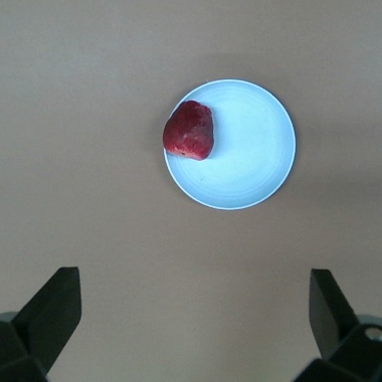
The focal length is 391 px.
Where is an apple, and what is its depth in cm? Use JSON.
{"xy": [189, 131], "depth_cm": 53.8}
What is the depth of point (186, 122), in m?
0.541
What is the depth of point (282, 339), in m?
0.655
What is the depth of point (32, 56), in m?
0.598
